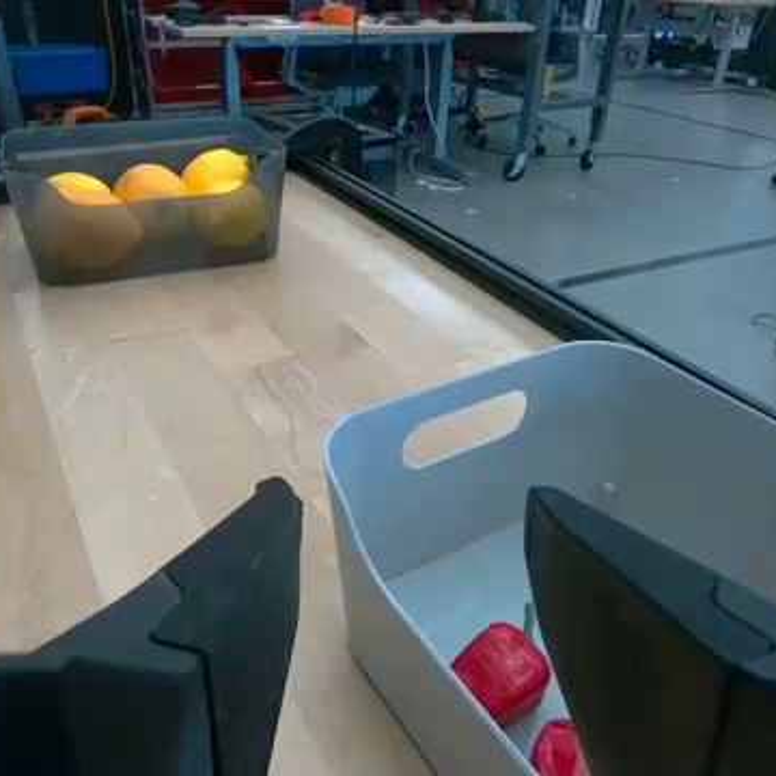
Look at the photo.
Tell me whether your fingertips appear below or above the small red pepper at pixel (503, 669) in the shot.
above
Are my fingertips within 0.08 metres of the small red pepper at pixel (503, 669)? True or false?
false
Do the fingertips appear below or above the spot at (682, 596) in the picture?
above
